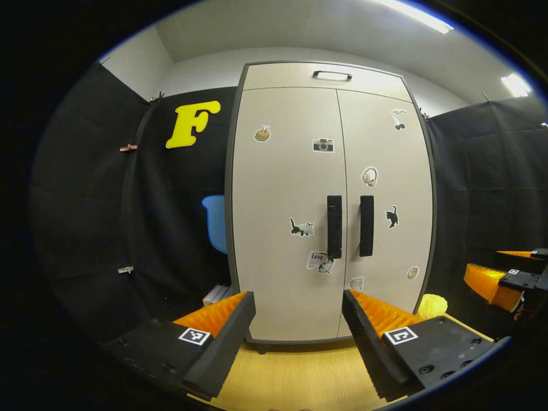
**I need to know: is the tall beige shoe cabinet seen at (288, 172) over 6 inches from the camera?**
Yes

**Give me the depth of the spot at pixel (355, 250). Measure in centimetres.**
The camera is separated from the spot at pixel (355, 250) by 35.0 centimetres.

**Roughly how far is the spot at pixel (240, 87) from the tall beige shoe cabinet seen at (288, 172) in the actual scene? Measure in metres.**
Going straight from the spot at pixel (240, 87) to the tall beige shoe cabinet seen at (288, 172) covers 0.313 metres.

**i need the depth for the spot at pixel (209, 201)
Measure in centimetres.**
In camera coordinates, the spot at pixel (209, 201) has a depth of 78.7 centimetres.

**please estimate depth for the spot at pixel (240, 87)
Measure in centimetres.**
The range from the camera to the spot at pixel (240, 87) is 39.0 centimetres.

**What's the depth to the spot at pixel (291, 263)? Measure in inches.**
The distance between the lens and the spot at pixel (291, 263) is 14.6 inches.

